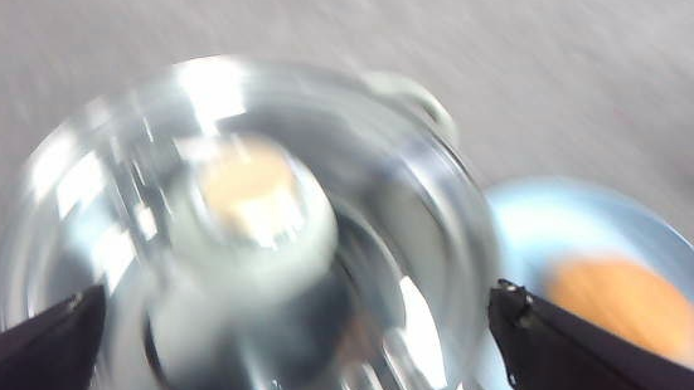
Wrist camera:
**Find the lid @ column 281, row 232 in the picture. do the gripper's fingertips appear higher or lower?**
Lower

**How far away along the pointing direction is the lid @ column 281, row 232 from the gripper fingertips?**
9.7 cm

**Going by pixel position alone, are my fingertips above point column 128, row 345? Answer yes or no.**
Yes

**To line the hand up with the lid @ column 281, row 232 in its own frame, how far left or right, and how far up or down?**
0.8 cm left, 2.8 cm down

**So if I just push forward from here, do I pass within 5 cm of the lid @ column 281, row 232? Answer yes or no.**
Yes

